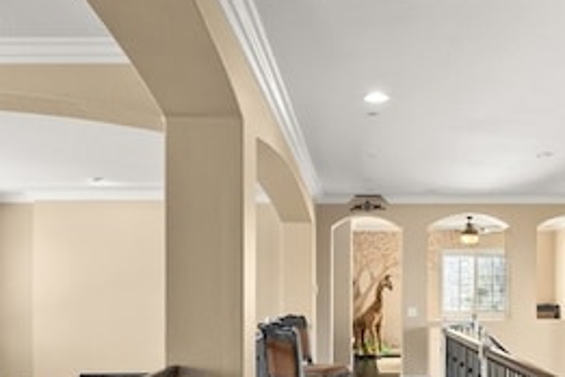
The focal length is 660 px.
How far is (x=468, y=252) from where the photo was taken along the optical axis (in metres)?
13.6

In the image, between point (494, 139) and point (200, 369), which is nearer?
point (200, 369)

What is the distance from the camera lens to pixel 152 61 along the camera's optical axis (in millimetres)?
3154

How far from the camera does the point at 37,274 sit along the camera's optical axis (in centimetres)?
997

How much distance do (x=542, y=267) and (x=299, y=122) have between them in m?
10.1

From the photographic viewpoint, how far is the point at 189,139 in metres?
3.74

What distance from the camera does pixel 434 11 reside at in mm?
3279

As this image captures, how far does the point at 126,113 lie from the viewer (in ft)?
13.0

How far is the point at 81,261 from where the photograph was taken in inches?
393

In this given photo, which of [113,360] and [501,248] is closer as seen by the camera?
[113,360]

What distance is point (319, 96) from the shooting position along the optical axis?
186 inches

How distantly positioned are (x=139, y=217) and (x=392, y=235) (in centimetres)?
643

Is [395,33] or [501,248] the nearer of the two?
[395,33]

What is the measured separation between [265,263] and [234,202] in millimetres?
6538

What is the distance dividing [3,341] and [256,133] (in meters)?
7.42

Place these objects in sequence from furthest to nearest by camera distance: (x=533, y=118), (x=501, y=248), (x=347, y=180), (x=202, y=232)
(x=501, y=248) > (x=347, y=180) > (x=533, y=118) > (x=202, y=232)

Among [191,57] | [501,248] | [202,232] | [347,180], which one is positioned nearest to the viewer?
[191,57]

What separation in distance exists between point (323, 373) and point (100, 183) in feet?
14.5

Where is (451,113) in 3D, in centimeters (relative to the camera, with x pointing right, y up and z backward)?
(132, 56, -506)

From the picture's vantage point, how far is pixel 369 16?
3.34 metres

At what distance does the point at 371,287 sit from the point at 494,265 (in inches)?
107

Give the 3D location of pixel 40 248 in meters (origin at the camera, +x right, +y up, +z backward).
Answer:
(-3.46, -0.92, -10.01)

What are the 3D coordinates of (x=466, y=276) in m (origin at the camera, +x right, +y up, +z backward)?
(3.97, -1.89, -13.62)
